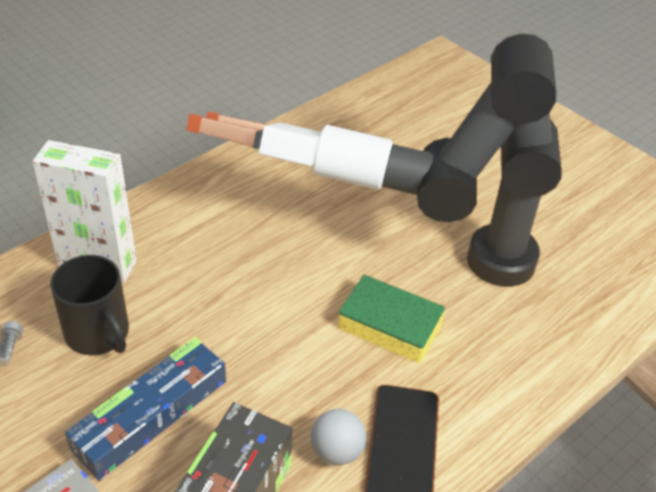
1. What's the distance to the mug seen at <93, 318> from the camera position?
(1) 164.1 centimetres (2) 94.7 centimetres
2
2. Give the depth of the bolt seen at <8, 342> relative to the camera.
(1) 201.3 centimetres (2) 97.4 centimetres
2
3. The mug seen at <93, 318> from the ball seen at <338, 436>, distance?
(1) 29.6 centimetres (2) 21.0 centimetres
1
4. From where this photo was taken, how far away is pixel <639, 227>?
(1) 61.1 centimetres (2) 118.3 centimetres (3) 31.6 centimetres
2
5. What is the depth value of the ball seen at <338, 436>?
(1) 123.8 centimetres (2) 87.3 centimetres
2
